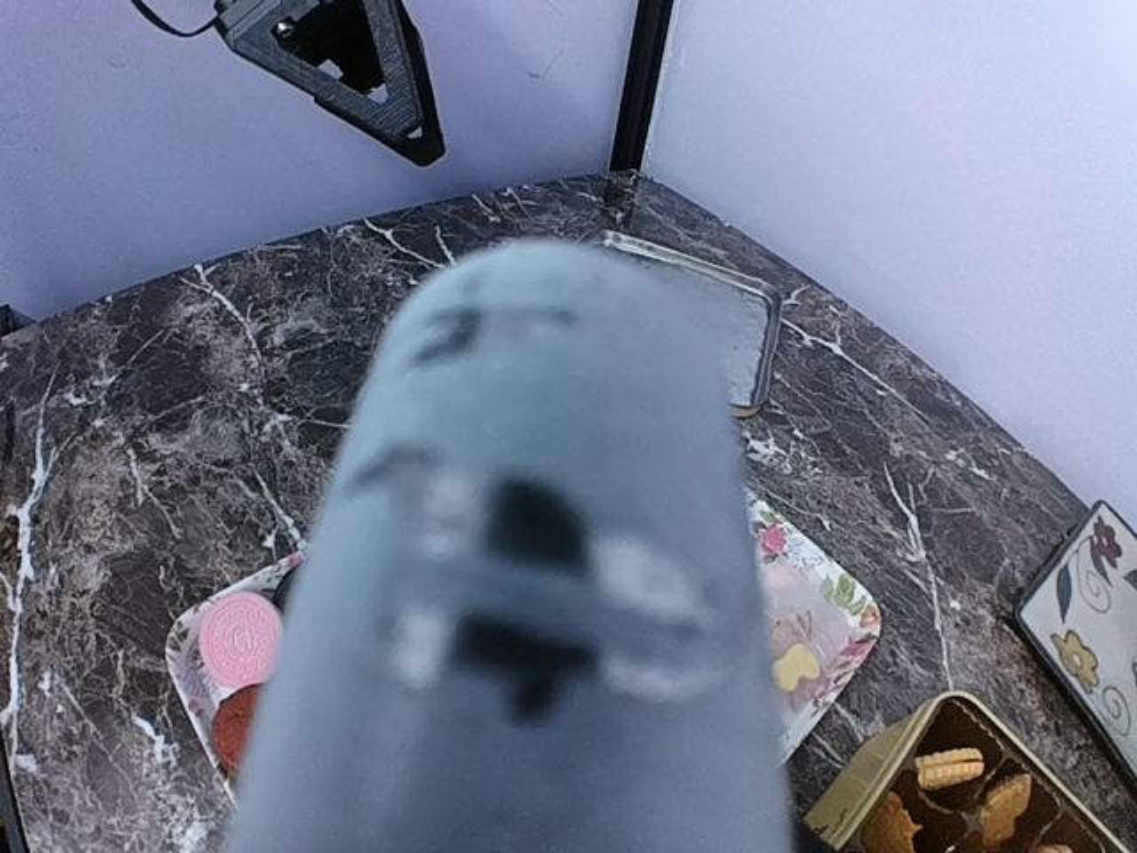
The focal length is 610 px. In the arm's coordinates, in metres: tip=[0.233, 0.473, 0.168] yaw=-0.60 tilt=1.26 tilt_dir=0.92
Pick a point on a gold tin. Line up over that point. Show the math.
Gold tin: at (953, 720)
Where the gripper would land: (498, 844)
Gap right in the picture ≈ 0.189 m
Gap up in the picture ≈ 0.026 m
Picture right, in the arm's axes = (cos(yaw), sin(yaw)) = (cos(-0.60), sin(-0.60)) = (0.825, -0.565)
Picture up, in the arm's axes = (-sin(yaw), cos(yaw)) = (0.565, 0.825)
Move = gap right × picture right + gap up × picture up = 0.189 × (0.825, -0.565) + 0.026 × (0.565, 0.825) = (0.171, -0.085) m
New position = tip + move = (0.233, 0.473) + (0.171, -0.085) = (0.404, 0.388) m
Distance to move = √(0.171² + (-0.085)²) = 0.191 m
Already lined up (within 0.02 m)? 0.191 ≥ 0.02, so no
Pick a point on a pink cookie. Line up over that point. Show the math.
Pink cookie: at (238, 640)
Where the gripper would land: (498, 844)
Gap right in the picture ≈ -0.117 m
Gap up in the picture ≈ 0.069 m
Picture right, in the arm's axes = (cos(yaw), sin(yaw)) = (cos(-0.60), sin(-0.60)) = (0.825, -0.565)
Picture up, in the arm's axes = (-sin(yaw), cos(yaw)) = (0.565, 0.825)
Move = gap right × picture right + gap up × picture up = -0.117 × (0.825, -0.565) + 0.069 × (0.565, 0.825) = (-0.058, 0.123) m
New position = tip + move = (0.233, 0.473) + (-0.058, 0.123) = (0.175, 0.596) m
Distance to move = √((-0.058)² + 0.123²) = 0.136 m
Already lined up (within 0.02 m)? 0.136 ≥ 0.02, so no
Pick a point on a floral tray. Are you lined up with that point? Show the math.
Floral tray: at (1059, 605)
Where the gripper would land: (498, 844)
Gap right in the picture ≈ 0.354 m
Gap up in the picture ≈ 0.097 m
Picture right, in the arm's axes = (cos(yaw), sin(yaw)) = (cos(-0.60), sin(-0.60)) = (0.825, -0.565)
Picture up, in the arm's axes = (-sin(yaw), cos(yaw)) = (0.565, 0.825)
Move = gap right × picture right + gap up × picture up = 0.354 × (0.825, -0.565) + 0.097 × (0.565, 0.825) = (0.347, -0.120) m
New position = tip + move = (0.233, 0.473) + (0.347, -0.120) = (0.580, 0.353) m
Distance to move = √(0.347² + (-0.120)²) = 0.367 m
Lined up (within 0.02 m)? 0.367 ≥ 0.02, so no
